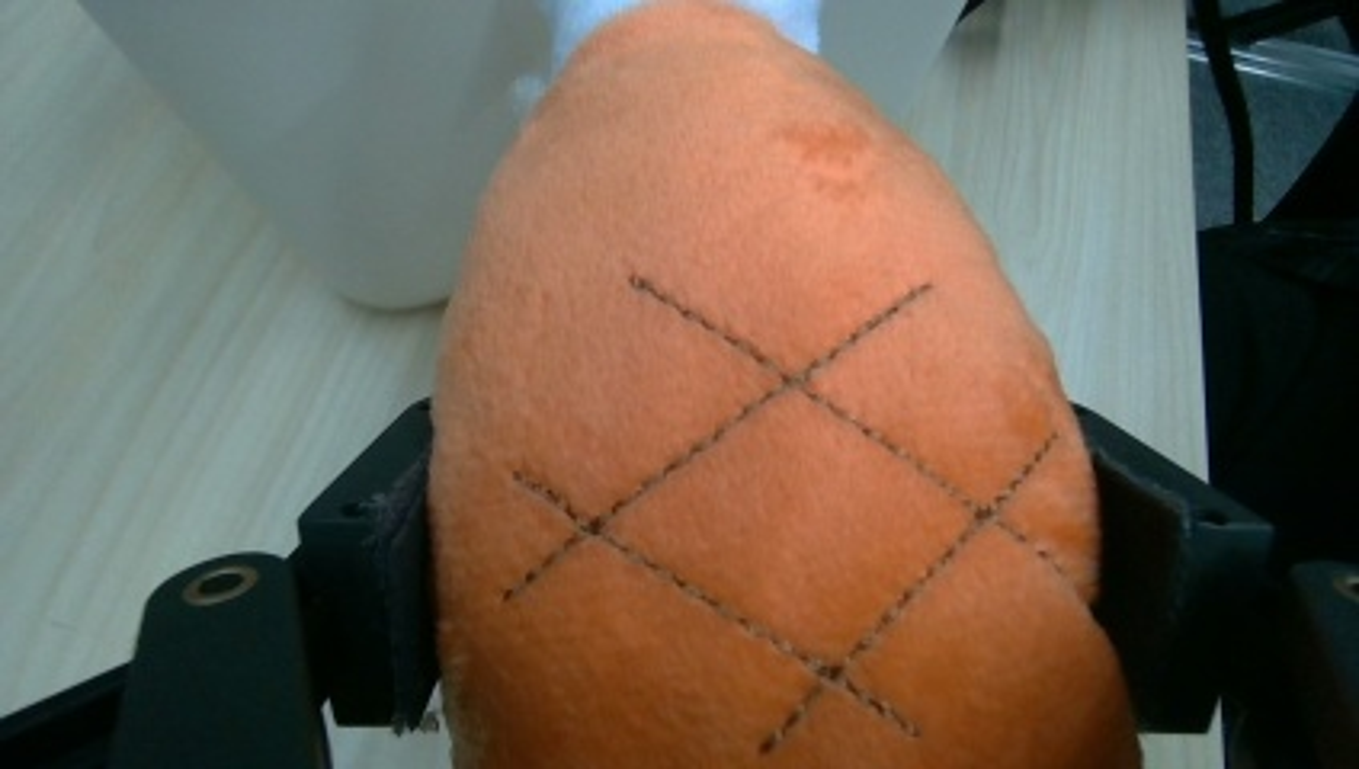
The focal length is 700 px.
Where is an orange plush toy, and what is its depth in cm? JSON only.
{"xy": [767, 520], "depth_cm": 6.1}
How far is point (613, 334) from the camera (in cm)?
6.6
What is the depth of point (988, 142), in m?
0.300
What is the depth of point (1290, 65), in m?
1.176
